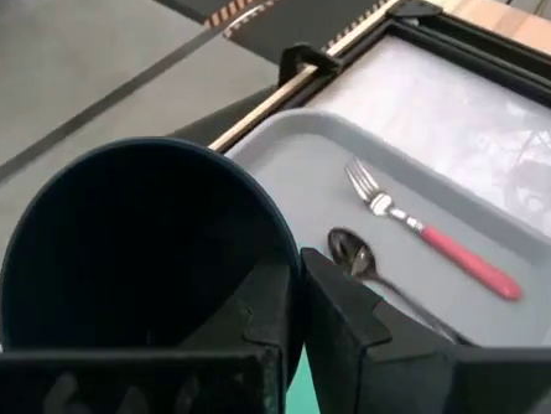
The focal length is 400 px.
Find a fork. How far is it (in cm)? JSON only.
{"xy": [375, 197], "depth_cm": 41.2}
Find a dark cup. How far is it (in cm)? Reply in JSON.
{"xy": [150, 226], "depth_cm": 14.1}
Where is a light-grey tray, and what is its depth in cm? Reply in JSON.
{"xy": [296, 151], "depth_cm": 45.7}
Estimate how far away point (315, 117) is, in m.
0.462
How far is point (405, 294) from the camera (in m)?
0.361
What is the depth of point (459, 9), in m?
0.589
